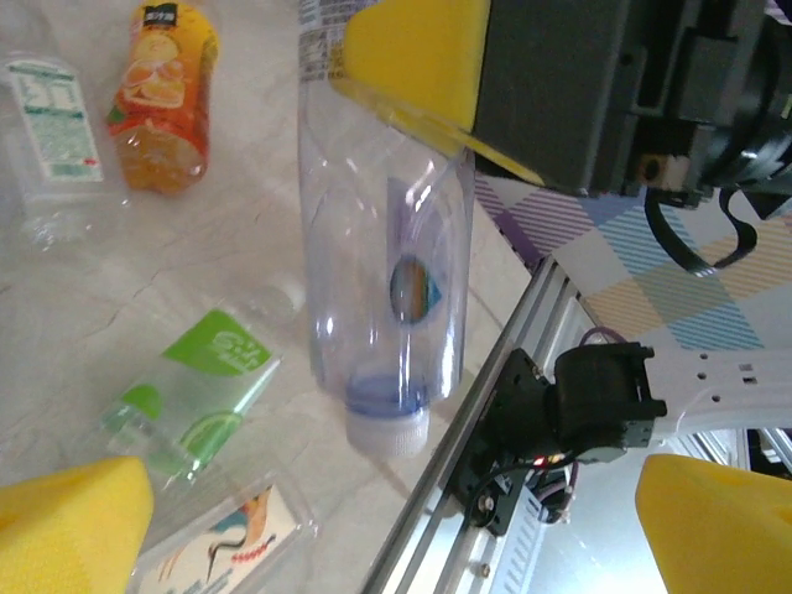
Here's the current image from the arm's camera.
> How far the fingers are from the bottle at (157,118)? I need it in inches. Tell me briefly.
Measured at the fingertips, my distance to the bottle at (157,118) is 11 in.
